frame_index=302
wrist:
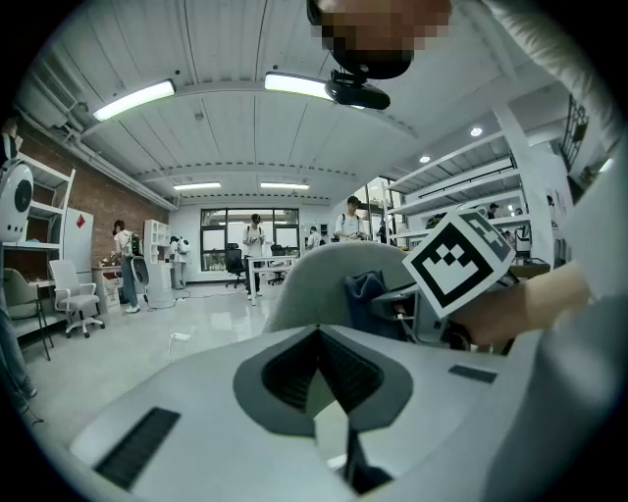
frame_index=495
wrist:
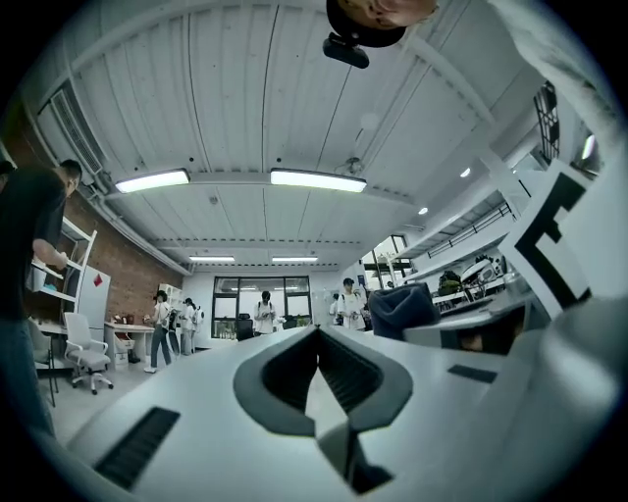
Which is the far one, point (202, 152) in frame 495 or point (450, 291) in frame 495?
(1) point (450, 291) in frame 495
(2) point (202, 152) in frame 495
(1)
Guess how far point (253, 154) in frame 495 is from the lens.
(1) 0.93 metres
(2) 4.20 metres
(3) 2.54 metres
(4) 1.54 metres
(4)
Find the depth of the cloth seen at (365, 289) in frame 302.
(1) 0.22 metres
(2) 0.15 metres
(1)
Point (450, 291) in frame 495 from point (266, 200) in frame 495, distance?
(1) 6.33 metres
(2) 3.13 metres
(2)
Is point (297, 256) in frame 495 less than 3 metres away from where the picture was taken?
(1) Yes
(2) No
(2)
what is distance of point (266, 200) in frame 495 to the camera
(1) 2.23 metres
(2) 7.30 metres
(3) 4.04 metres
(1)
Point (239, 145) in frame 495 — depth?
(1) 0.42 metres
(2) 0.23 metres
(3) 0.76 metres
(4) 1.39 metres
(4)
